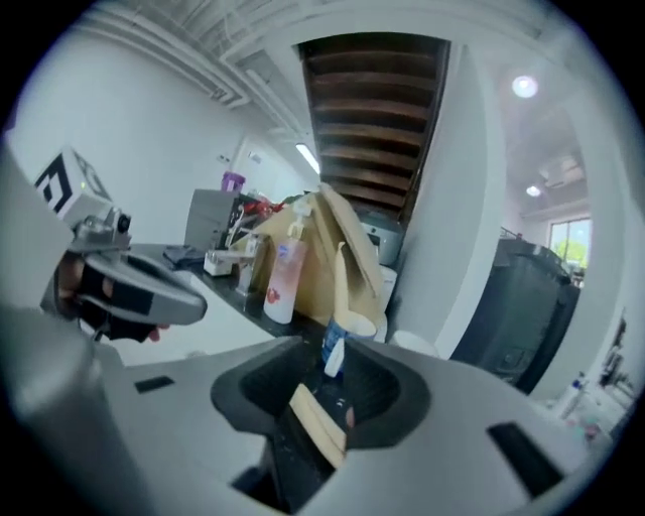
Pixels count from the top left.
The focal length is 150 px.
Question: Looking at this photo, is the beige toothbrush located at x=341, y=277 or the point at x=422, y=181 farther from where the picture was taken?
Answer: the point at x=422, y=181

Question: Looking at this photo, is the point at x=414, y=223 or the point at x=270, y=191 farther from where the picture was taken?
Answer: the point at x=270, y=191

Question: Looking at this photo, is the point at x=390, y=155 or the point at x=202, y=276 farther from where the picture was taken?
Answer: the point at x=390, y=155

